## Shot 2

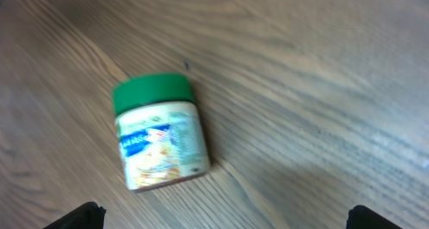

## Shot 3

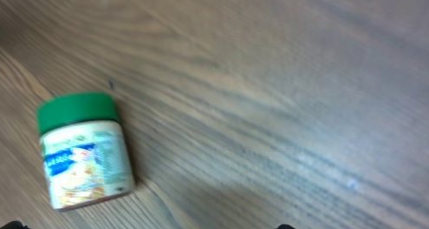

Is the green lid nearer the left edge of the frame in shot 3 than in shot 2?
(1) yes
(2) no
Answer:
1
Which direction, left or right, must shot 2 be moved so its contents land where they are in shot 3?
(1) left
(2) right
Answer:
1
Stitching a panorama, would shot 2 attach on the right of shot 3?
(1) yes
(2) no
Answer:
2
